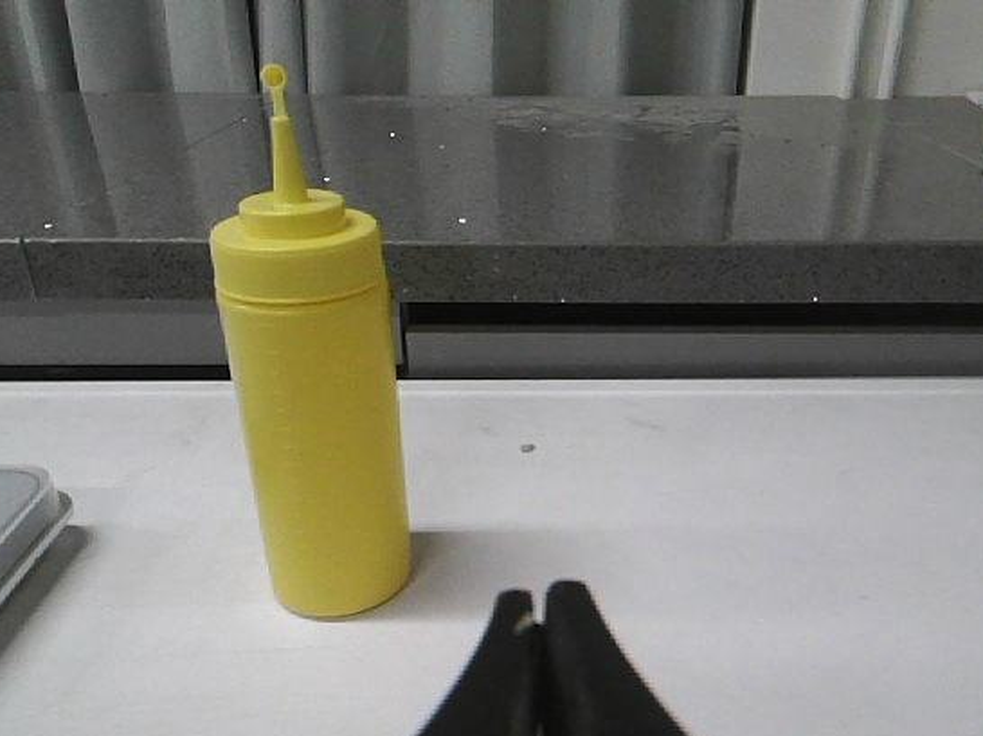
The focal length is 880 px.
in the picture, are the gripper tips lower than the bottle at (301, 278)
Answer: Yes.
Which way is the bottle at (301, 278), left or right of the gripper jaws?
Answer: Left.
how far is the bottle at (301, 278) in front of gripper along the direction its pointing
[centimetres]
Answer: Still 20.7 cm.
